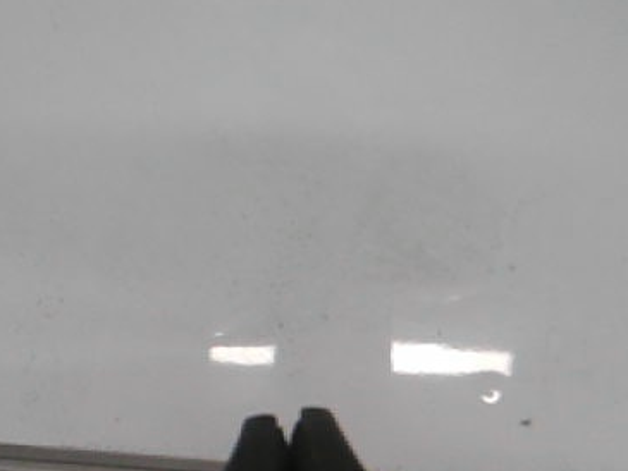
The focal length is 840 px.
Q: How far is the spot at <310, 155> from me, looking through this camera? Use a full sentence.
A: From the viewpoint of this photo, the spot at <310, 155> is 18.2 cm away.
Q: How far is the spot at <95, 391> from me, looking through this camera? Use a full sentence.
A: From the viewpoint of this photo, the spot at <95, 391> is 17.8 cm away.
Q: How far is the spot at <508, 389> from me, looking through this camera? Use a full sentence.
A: From the viewpoint of this photo, the spot at <508, 389> is 17.7 cm away.
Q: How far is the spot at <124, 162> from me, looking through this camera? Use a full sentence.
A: From the viewpoint of this photo, the spot at <124, 162> is 18.3 cm away.
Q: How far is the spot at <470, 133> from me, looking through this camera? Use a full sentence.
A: From the viewpoint of this photo, the spot at <470, 133> is 18.1 cm away.
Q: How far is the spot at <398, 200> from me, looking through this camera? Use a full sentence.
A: From the viewpoint of this photo, the spot at <398, 200> is 18.0 cm away.
